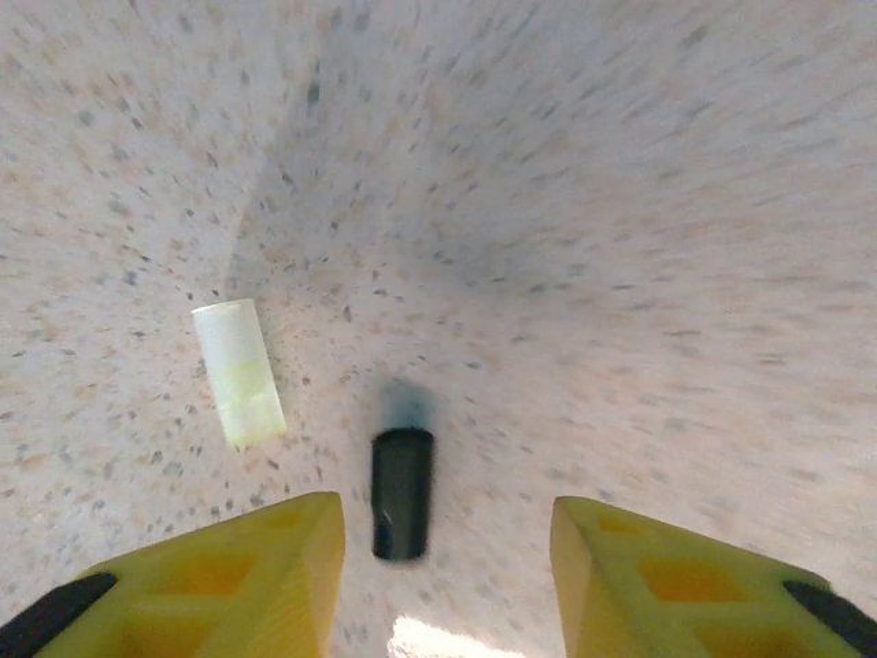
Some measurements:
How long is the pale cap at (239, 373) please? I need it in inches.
1.5in.
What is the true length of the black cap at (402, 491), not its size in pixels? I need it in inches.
1.3in.
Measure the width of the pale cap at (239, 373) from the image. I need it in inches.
0.6in.
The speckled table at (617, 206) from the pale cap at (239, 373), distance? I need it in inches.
4.2in.
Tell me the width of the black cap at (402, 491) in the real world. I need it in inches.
0.6in.
